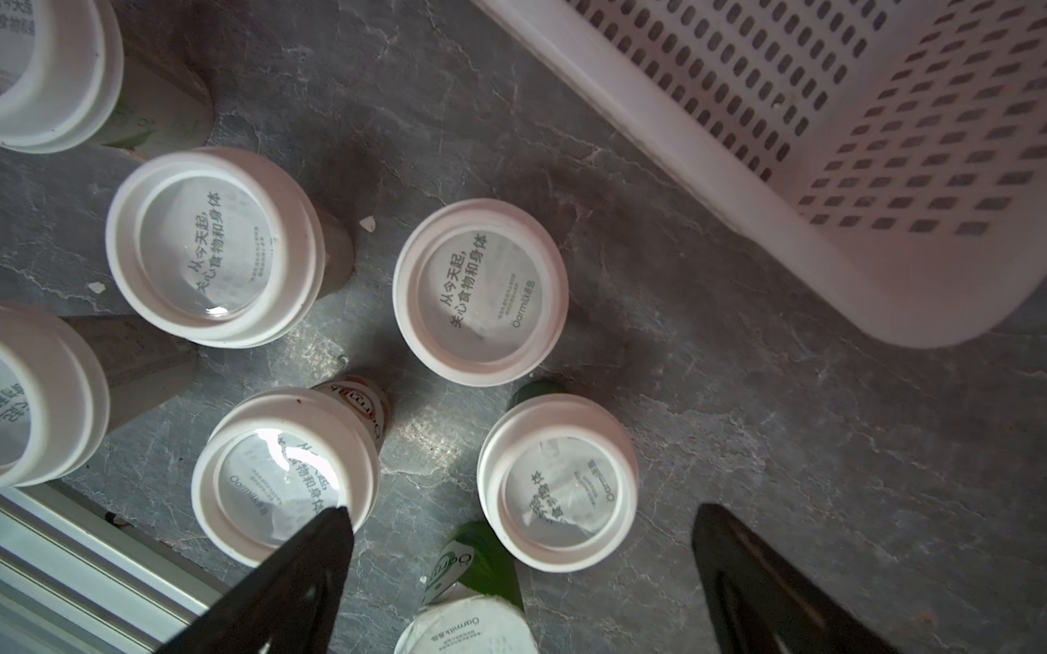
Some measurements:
Q: Left or right: which way does the basket at column 848, row 126 travel to reach the yogurt cup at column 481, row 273 in this shot?
[1] left
[2] right
A: 1
Q: Is the yogurt cup wider than 40 mm in width?
[1] Yes
[2] No
A: 1
Q: When the basket at column 848, row 126 is moved to the yogurt cup, is the motion up or down in the image?
[1] down
[2] up
A: 1
